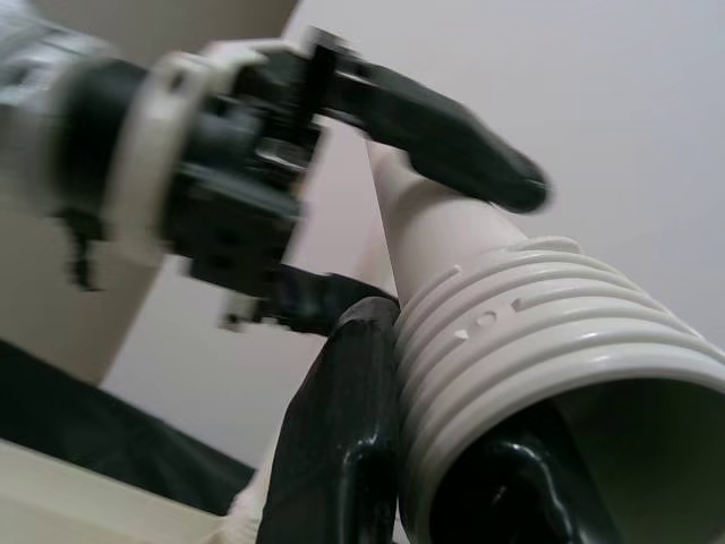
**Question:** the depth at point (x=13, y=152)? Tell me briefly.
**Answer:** Somewhere near 11.4 cm.

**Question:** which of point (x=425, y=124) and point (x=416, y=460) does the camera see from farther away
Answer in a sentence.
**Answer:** The more distant is point (x=425, y=124).

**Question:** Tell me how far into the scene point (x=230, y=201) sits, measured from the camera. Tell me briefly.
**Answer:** Roughly 10.7 cm.

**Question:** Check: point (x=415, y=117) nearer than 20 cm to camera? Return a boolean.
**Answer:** true

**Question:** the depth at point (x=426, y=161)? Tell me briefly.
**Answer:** Close to 12.6 cm.

